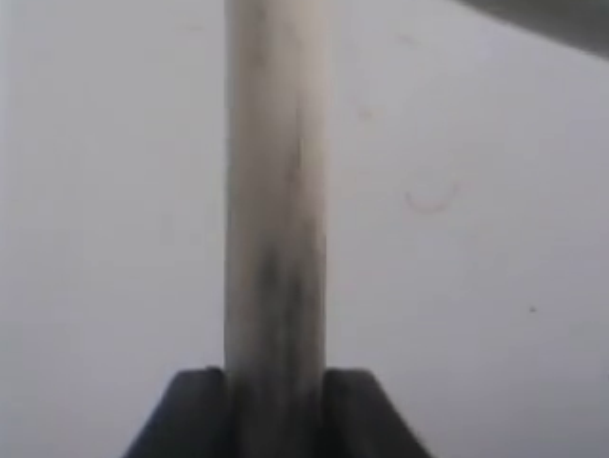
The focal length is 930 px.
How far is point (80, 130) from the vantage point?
0.182m

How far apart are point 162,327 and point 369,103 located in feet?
0.198

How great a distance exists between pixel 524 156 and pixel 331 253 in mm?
43

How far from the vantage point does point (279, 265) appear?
0.109m

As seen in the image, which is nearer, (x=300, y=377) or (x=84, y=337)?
(x=300, y=377)

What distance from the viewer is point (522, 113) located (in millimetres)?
188

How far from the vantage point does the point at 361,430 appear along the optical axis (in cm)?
9.8

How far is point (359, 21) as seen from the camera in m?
0.192

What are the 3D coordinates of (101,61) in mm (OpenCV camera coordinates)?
(-41, -34, 187)

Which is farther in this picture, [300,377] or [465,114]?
[465,114]

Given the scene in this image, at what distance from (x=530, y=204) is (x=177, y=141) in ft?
0.229

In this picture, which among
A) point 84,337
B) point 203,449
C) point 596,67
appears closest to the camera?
point 203,449

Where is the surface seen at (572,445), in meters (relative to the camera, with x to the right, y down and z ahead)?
(0.047, 0.038, 0.171)

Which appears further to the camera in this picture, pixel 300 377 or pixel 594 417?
pixel 594 417

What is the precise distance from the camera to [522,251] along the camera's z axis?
0.180 m

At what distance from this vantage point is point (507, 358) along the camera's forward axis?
0.174 m

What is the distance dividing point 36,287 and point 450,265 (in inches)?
3.06

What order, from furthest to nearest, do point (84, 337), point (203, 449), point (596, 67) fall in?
point (596, 67) → point (84, 337) → point (203, 449)

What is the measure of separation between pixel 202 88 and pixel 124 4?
2.5cm

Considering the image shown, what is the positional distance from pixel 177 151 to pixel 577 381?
86 mm

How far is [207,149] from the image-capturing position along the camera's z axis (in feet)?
0.598

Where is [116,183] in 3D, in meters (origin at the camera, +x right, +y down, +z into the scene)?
(-0.036, -0.009, 0.179)

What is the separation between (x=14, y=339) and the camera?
0.170 m
